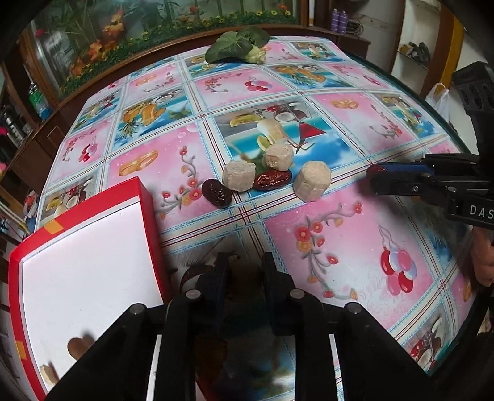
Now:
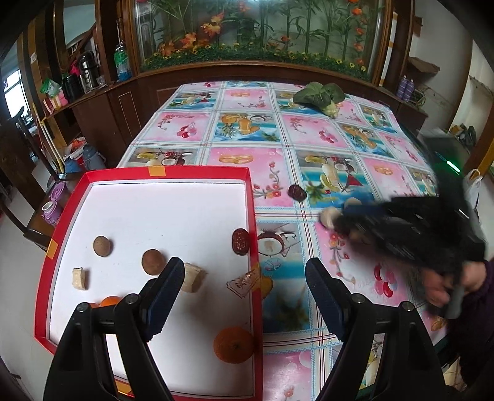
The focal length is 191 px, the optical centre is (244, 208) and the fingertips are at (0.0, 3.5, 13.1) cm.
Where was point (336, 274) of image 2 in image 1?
[323, 295]
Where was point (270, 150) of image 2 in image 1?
[179, 131]
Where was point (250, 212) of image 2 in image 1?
[151, 245]
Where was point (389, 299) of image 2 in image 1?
[410, 294]
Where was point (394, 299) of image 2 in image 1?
[415, 291]
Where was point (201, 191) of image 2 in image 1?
[100, 231]
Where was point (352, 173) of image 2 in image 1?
[305, 119]
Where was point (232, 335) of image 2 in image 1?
out of view
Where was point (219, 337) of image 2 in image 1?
out of view
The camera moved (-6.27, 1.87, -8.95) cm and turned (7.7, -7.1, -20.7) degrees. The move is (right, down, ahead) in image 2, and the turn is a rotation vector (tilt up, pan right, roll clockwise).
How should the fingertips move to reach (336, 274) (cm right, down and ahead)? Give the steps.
In image 1: (323, 295)
Lens distortion: significant, but it mostly cancels in the depth
With the camera's turn undone = (323, 295) rotated by (-7.7, 7.1, 20.7) degrees = (313, 365)
Parallax in y = 365 - 274 = 91 px
Pixels from centre = 365 - 208 = 157 px
Depth = (focal length * move down - pixels from centre * move ahead) / parallax = (191 * 1.87 - 157 * (-8.95)) / 91 = (357.17 - (-1405.15)) / 91 = 1762.32 / 91 = 19.4 cm
Right of the camera ~ 10.6 cm
Down from the camera ~ 7.7 cm
Offset = (right, down, depth) - fingertips = (10.6, 7.7, 19.4) - (0.0, 3.5, 13.1) = (10.6, 4.2, 6.3) cm
Between the fingers? no
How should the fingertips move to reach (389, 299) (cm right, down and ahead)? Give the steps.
In image 1: (410, 294)
Lens distortion: too large to triangulate
Depth by eye ~ 16.0 cm
Right of the camera ~ 17.4 cm
Down from the camera ~ 10.9 cm
Offset = (right, down, depth) - fingertips = (17.4, 10.9, 16.0) - (0.0, 3.5, 13.1) = (17.4, 7.4, 2.9) cm
Between the fingers? no
